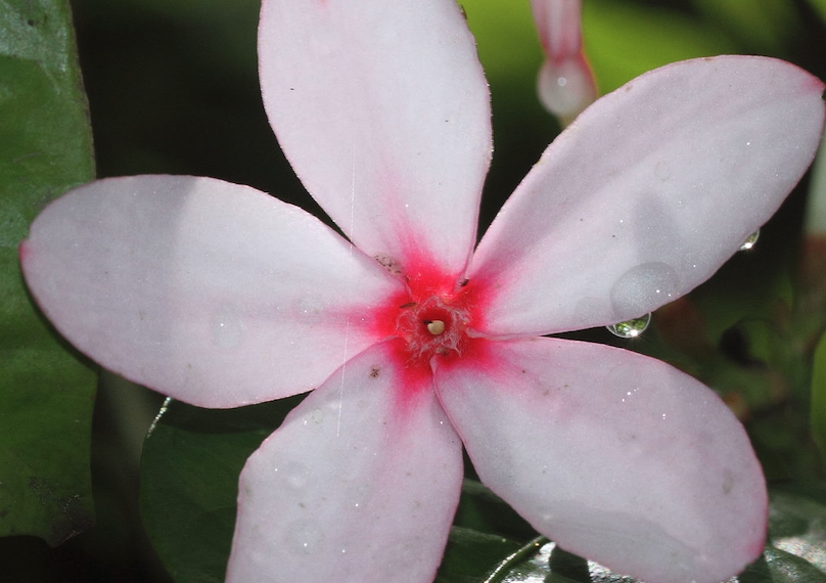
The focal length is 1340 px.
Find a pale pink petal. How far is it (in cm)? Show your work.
Position in the image: (201, 286)
Edges: (20, 250), (379, 326)
Size in the image = sqrt((379 - 20)**2 + (326 - 250)**2) = 367 px
True size ~ 1.7 cm
Distance = focal length * true size / size in the image = 1340 * 1.7 / 367 = 6.2 cm
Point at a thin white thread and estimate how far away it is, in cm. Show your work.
Position in the image: (350, 269)
Edges: (337, 435), (354, 142)
Size in the image = sqrt((354 - 337)**2 + (435 - 142)**2) = 293 px
True size ~ 1.4 cm
Distance = focal length * true size / size in the image = 1340 * 1.4 / 293 = 6.4 cm
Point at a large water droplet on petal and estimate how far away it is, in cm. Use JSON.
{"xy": [644, 288], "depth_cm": 6.2}
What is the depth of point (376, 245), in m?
0.07
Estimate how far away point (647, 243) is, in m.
0.06
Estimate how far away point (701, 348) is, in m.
0.08
